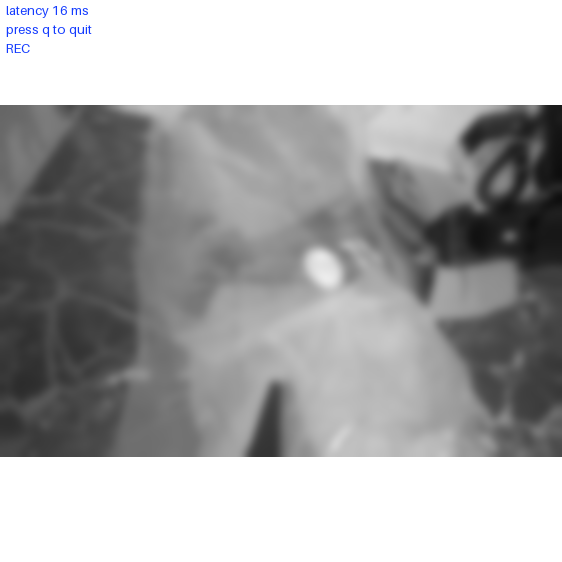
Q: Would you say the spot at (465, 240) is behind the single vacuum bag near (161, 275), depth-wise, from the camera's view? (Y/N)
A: N
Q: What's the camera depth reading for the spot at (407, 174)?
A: Around 34.7 cm
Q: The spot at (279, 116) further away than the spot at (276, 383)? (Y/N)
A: Y
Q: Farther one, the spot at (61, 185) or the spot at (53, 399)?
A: The spot at (61, 185)
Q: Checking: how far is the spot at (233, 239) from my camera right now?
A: Around 29.4 cm
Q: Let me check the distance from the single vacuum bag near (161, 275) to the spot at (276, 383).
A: Around 27.4 cm
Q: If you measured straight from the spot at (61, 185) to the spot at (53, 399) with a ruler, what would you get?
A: Around 30.4 cm
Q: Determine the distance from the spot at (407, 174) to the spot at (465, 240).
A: Around 17.8 cm
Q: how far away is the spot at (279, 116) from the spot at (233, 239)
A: Around 19.0 cm
